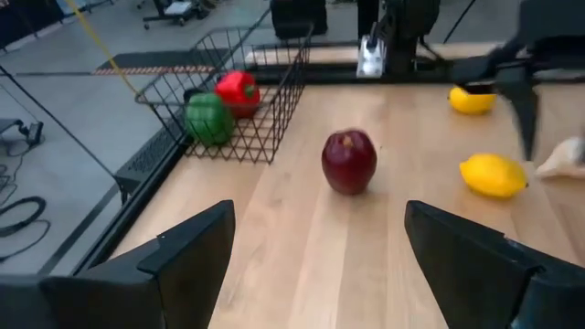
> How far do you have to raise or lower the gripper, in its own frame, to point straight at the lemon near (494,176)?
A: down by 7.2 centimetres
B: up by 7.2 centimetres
A
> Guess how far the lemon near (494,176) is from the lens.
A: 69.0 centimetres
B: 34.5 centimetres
B
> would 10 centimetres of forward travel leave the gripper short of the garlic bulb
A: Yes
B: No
A
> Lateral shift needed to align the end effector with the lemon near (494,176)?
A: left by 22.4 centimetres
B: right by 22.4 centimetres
B
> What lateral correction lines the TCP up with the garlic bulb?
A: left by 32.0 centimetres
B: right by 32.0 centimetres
B
